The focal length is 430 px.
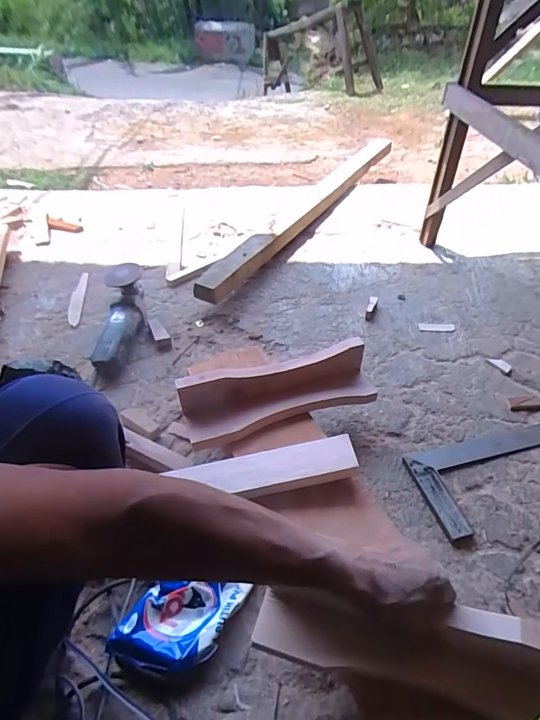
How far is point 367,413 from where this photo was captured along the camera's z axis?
31.84 inches

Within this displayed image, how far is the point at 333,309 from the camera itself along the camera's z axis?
106.3cm

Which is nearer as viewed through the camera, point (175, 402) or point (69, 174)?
point (175, 402)

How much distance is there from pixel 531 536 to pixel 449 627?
30.3 centimetres

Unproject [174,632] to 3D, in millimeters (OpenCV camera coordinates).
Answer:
(-120, 342, 517)

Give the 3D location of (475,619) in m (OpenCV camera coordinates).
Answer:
(0.204, 0.258, 0.405)

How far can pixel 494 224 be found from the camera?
1600 millimetres

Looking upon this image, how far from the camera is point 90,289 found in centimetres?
115.7

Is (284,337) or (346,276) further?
(346,276)

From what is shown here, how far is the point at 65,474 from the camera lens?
0.300 m

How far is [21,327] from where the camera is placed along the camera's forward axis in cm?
103.1

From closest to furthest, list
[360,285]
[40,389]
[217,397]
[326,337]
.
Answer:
[40,389], [217,397], [326,337], [360,285]

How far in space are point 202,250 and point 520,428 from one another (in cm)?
96.2

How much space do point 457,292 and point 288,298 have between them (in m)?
0.429

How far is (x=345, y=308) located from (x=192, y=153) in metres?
1.515

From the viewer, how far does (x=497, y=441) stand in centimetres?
75.5

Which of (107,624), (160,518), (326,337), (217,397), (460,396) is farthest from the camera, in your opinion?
(326,337)

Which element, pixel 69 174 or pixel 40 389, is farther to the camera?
pixel 69 174

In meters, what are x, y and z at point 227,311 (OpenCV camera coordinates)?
(-0.106, -0.117, 1.073)

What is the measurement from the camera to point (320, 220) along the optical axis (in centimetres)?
138.0

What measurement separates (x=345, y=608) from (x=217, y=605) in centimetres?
18.9

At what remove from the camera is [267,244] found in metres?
1.159

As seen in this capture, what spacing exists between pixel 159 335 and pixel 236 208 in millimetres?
694
